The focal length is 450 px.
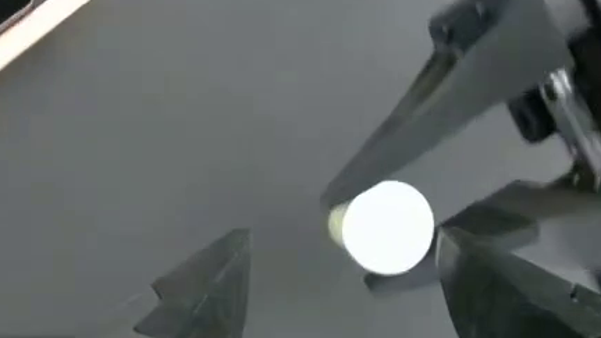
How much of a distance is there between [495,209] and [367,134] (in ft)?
0.59

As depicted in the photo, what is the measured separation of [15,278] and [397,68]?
281 millimetres

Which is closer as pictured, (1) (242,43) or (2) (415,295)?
(2) (415,295)

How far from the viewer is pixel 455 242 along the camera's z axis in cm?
9.6

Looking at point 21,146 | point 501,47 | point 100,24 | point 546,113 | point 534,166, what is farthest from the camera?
point 534,166

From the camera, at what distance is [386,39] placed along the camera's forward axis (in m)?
0.35

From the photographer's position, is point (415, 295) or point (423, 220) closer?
point (423, 220)

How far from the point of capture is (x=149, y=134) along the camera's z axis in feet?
0.90

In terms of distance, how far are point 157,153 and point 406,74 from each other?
0.19 meters

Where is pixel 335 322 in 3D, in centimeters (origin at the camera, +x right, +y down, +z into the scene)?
(2.1, 9.2, 27.1)

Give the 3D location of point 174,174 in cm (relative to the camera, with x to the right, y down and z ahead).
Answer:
(-7.6, 0.3, 27.2)

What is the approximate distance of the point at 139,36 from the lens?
0.29m

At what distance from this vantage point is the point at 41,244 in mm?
240

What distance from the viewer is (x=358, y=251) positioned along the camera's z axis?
135mm

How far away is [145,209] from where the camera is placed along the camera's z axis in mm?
261

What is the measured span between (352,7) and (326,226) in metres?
0.17

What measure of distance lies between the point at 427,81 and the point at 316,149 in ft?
0.53

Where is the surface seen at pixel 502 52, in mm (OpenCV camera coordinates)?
(55, -32, 122)

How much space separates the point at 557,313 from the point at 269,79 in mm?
265

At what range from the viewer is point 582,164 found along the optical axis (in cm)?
14.7

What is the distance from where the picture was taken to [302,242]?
281 mm

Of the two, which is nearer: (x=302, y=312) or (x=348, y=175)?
(x=348, y=175)

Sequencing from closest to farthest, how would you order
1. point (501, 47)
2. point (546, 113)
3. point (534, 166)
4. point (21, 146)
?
point (501, 47), point (546, 113), point (21, 146), point (534, 166)
